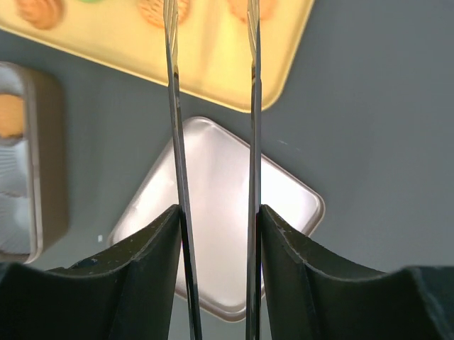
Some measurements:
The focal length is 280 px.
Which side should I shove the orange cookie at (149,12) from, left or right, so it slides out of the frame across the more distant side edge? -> Left.
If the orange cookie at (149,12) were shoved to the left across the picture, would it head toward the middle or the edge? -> The edge.
